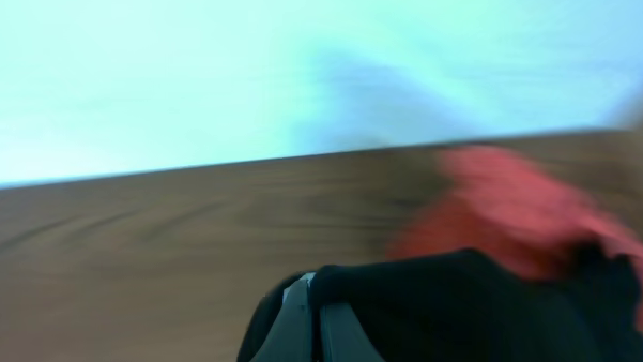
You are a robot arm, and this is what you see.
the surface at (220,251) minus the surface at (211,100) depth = 6.0 cm
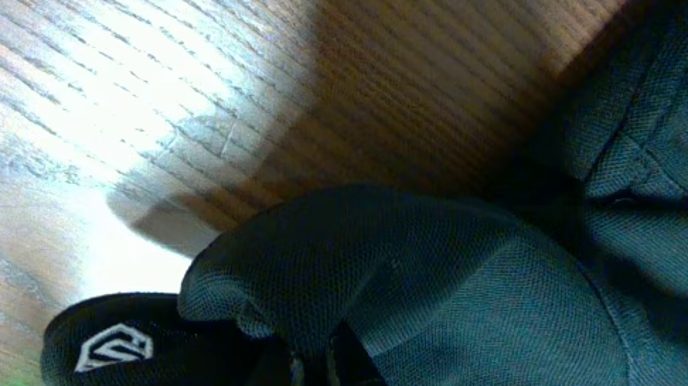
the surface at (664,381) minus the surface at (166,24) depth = 3.7 cm
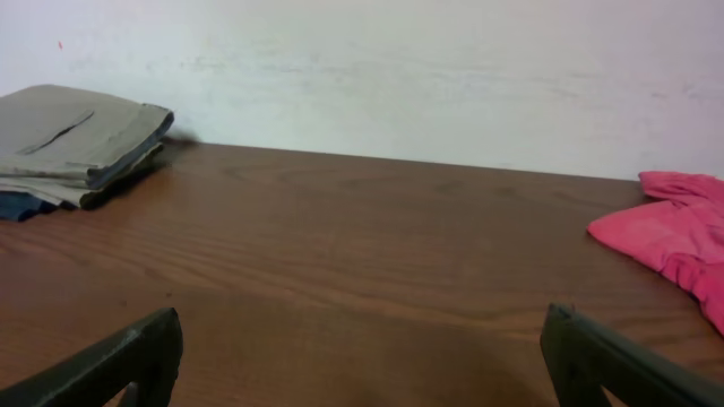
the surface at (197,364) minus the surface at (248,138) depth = -37.0 cm
